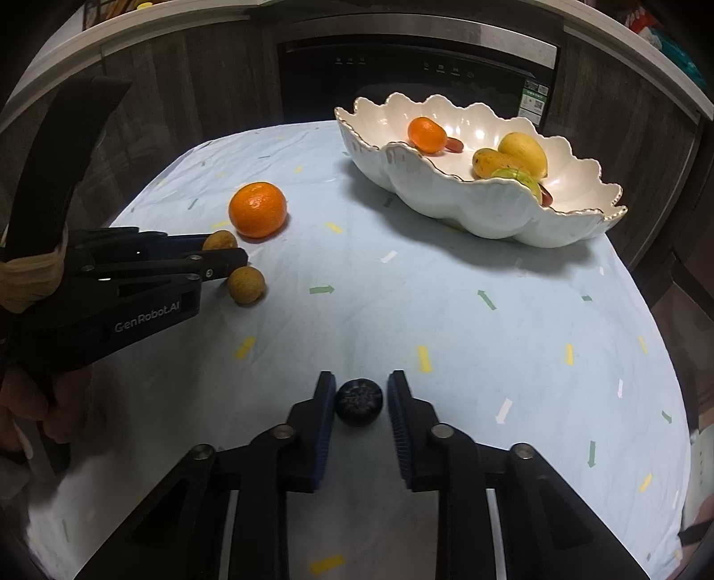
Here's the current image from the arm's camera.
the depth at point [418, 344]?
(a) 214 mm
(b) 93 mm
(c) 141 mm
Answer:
c
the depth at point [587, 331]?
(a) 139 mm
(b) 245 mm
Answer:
a
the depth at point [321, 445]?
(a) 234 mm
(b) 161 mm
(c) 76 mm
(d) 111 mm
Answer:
c
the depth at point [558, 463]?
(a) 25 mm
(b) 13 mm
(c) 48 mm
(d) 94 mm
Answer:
d
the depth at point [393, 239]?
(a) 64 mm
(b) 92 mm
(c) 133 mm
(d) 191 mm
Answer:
d
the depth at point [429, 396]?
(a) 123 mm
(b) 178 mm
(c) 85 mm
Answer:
a
